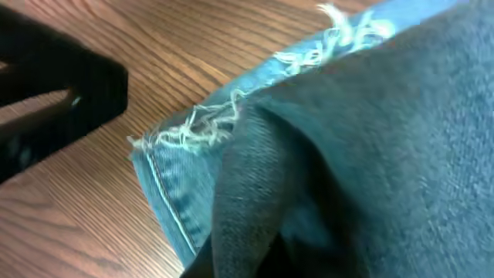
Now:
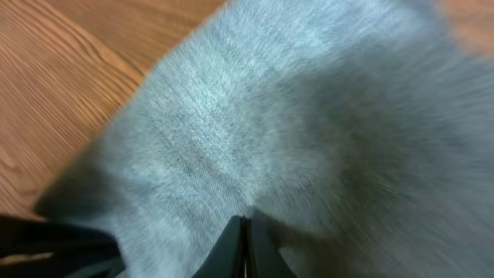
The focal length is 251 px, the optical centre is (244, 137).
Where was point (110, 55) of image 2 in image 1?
[104, 11]
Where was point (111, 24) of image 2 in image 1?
out of view
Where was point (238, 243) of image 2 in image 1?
on the gripper
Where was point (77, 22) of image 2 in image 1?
out of view
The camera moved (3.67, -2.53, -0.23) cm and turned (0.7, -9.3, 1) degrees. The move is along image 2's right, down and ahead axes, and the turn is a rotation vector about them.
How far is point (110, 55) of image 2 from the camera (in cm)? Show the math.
Same point in image 1: (104, 11)
Lens distortion: small
Without the rotation = (104, 11) rotated by (-0.7, 9.3, -1) degrees = (152, 26)
Shift in x = 152 − 110 = 42 px
Pixels from centre = 152 − 244 = -92 px
Depth = (focal length × move right − pixels from centre × move ahead) ÷ shift = (251 × 3.67 − (-92) × (-0.23)) ÷ 42 = (921.17 − 21.16) ÷ 42 = 900.01 ÷ 42 = 21.4 cm
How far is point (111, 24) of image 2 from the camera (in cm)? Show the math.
Same point in image 1: out of view, so can't triangulate
Depth by eye ≈ 21.7 cm
